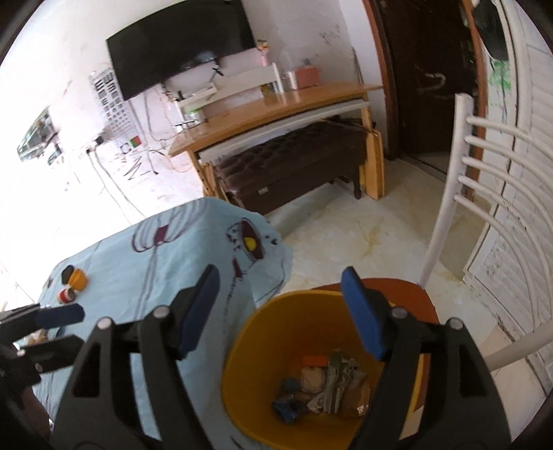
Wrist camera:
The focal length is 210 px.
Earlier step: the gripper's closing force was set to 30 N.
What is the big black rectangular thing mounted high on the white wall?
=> A flat screen, like a TV
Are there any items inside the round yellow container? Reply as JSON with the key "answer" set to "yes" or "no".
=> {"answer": "yes"}
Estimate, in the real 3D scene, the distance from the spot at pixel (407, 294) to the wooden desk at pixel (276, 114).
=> 842 millimeters.
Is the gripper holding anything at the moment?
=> No, nothing
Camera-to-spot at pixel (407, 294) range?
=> 420 millimeters.
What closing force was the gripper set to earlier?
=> The gripper's closing force was set to 30 N.
